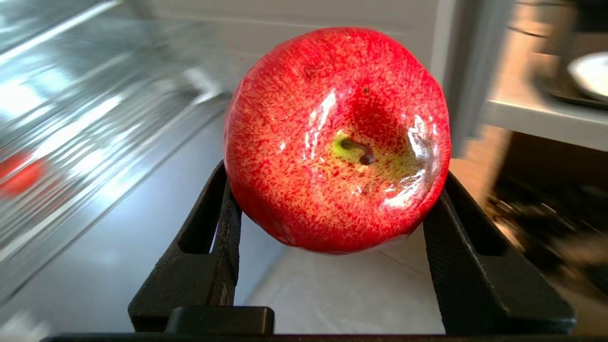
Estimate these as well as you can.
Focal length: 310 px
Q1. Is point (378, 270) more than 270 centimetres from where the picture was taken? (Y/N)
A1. N

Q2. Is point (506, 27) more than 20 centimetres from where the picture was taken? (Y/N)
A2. Y

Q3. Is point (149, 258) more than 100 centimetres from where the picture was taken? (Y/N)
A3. N

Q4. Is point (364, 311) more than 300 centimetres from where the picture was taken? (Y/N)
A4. N

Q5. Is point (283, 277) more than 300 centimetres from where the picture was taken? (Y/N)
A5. N

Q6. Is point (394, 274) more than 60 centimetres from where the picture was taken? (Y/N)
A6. Y

